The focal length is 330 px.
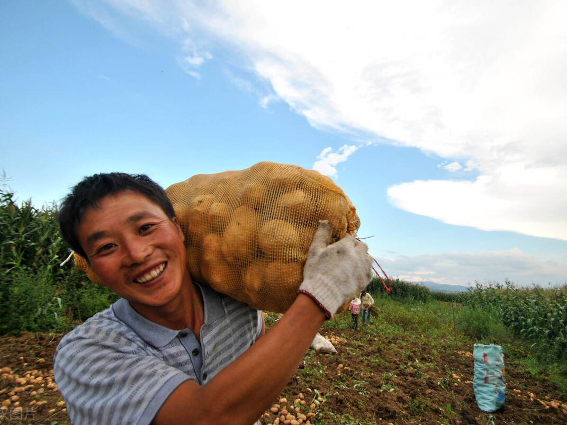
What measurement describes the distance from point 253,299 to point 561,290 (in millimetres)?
11925

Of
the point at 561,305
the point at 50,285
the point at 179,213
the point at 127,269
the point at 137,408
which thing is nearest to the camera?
the point at 137,408

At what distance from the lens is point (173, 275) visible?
1256mm

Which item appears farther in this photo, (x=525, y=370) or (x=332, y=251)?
(x=525, y=370)

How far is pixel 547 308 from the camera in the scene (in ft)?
26.2

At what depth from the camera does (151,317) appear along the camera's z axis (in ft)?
4.40

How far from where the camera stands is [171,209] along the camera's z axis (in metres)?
1.40

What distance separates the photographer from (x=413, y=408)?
3.79 metres

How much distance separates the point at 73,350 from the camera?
3.71 feet

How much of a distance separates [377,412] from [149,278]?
136 inches

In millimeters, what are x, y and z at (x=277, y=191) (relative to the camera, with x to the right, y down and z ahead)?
(-23, -80, 1260)

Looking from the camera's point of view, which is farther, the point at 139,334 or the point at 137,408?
the point at 139,334

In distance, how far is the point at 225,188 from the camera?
142 centimetres

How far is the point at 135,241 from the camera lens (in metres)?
1.19

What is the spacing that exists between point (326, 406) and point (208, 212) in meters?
3.16

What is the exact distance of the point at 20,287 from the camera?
5068 mm

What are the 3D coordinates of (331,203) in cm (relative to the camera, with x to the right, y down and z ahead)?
(18, -3, 122)

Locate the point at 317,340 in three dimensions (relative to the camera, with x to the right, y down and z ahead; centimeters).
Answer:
(59, 220, 569)

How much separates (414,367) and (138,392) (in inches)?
215

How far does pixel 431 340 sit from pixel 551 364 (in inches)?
89.9

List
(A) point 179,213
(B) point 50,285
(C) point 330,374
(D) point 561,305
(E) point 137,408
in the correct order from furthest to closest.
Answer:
(D) point 561,305
(B) point 50,285
(C) point 330,374
(A) point 179,213
(E) point 137,408

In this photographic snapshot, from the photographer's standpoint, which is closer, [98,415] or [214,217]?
[98,415]

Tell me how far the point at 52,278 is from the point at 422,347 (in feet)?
24.1
